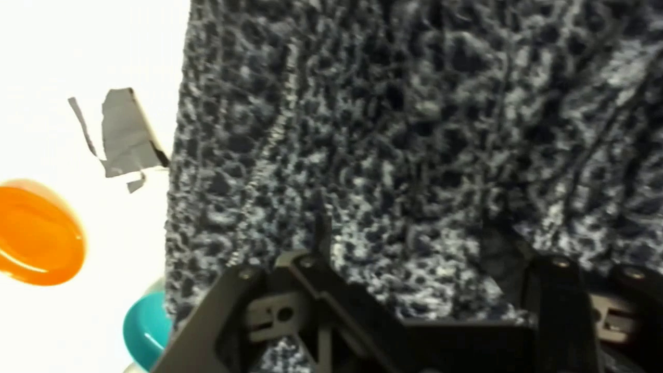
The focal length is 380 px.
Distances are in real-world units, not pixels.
> Report the point-to-point distance between the spot at (254, 49) and the spot at (66, 152). Round it.
22 cm
> camera to the spot at (619, 292) distance pls
Round it.
11 cm
> Is it more than 62 cm from the camera to the spot at (165, 169)?
nope
> Check which of the spot at (489, 138) and the spot at (261, 316) is farther from the camera.
the spot at (489, 138)
> Need depth of the spot at (493, 215) from the camera. Round it.
17 cm
> distance from camera to the spot at (66, 152)? Round it.
30 cm
